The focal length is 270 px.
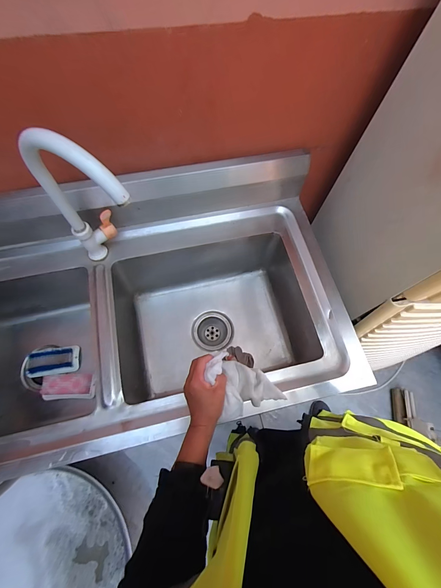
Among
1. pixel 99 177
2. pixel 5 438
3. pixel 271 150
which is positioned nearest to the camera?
pixel 99 177

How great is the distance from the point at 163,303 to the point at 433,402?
1423 millimetres

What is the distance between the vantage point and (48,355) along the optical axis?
0.710 meters

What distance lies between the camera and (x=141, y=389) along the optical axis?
627 millimetres

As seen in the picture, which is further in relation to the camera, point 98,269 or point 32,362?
point 32,362

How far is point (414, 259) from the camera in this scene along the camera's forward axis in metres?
0.534

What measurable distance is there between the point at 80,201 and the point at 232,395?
47.5 centimetres

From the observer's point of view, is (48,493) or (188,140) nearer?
(188,140)

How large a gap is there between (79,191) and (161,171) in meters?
0.166

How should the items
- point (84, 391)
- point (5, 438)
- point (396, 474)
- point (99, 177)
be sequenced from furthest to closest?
point (84, 391)
point (5, 438)
point (99, 177)
point (396, 474)

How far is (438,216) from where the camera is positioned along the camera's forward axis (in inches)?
18.52

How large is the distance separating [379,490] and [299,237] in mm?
524

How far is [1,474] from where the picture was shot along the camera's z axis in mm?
444

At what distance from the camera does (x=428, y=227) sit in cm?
49.6

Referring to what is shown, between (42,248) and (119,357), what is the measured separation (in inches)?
13.42

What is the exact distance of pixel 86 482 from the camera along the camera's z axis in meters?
1.003

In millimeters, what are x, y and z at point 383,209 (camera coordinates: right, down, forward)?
(345, -180, 564)

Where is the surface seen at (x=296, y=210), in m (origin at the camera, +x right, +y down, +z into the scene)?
(0.189, -0.208, 0.662)

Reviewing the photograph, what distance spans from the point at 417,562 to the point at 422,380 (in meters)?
1.544

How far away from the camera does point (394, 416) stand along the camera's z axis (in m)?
1.245

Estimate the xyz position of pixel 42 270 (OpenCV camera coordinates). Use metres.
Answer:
(-0.446, -0.059, 0.669)

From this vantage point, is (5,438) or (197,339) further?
(197,339)

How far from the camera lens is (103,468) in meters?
1.143
